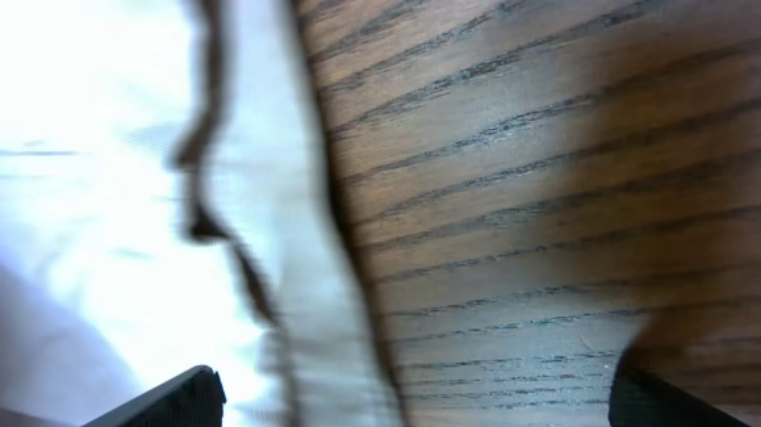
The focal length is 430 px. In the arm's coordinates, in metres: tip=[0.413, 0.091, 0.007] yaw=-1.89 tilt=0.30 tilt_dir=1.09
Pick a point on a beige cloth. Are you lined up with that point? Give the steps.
Beige cloth: at (115, 289)
Going straight down, the gripper lands at: (435, 347)
Gap right in the picture ≈ -0.121 m
Gap up in the picture ≈ -0.009 m (measured in the arm's xy plane; from this camera angle, the point appears above the landing spot)
Picture right, in the arm's axes = (cos(yaw), sin(yaw)) = (cos(-1.89), sin(-1.89)) = (-0.314, -0.949)
Picture up, in the arm's axes = (-sin(yaw), cos(yaw)) = (0.949, -0.314)
Move = gap right * picture right + gap up * picture up = -0.121 * (-0.314, -0.949) + (-0.009) * (0.949, -0.314) = (0.029, 0.118) m
Goal = tip + move = (0.413, 0.091) + (0.029, 0.118) = (0.442, 0.209) m
Length of the move = sqrt(0.029^2 + 0.118^2) = 0.122 m
Lined up (within 0.02 m)? 0.122 >= 0.02, so no
